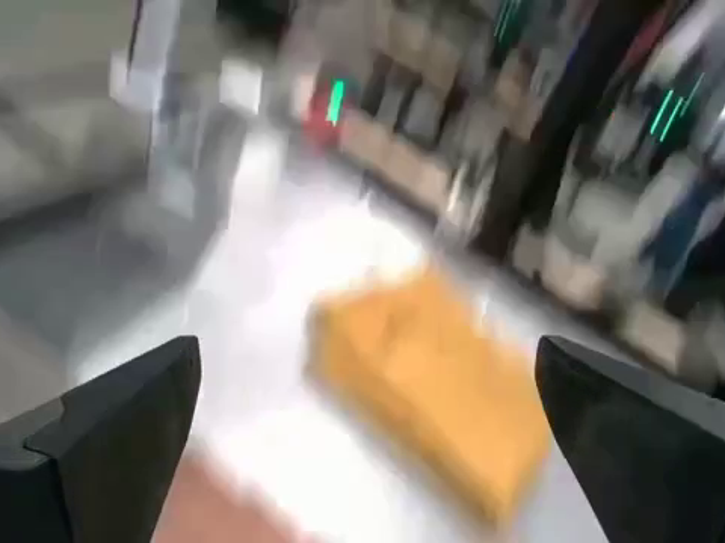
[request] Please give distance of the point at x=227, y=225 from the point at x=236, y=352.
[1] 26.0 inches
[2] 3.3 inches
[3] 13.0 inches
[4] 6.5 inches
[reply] 4
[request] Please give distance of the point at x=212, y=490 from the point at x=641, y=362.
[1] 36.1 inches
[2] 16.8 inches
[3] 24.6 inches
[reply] 3
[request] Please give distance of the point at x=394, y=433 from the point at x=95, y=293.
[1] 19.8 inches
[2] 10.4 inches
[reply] 2
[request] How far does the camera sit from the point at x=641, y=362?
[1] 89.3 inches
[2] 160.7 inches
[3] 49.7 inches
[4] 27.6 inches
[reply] 4
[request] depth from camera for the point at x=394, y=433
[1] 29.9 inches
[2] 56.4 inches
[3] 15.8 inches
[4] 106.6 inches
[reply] 3
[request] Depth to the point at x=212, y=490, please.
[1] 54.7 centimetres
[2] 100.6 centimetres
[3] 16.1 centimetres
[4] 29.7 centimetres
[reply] 4
